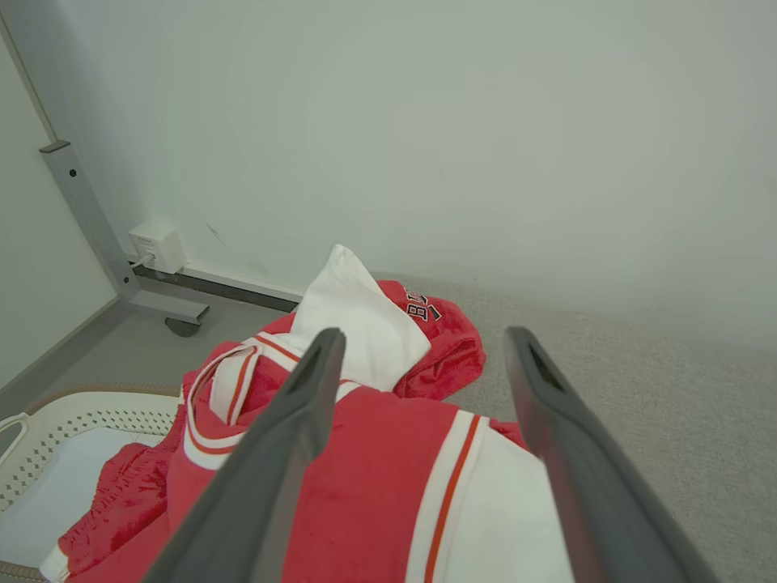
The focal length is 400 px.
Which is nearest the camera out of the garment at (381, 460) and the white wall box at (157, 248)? garment
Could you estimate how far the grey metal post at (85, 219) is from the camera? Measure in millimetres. 666
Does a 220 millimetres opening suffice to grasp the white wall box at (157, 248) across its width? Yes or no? yes
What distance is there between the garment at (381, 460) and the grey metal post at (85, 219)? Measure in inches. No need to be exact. 30
